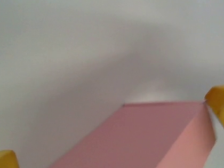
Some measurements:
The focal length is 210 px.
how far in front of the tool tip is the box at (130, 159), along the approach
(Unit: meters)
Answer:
0.044 m more.
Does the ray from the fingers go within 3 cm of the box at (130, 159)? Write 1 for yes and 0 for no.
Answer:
0
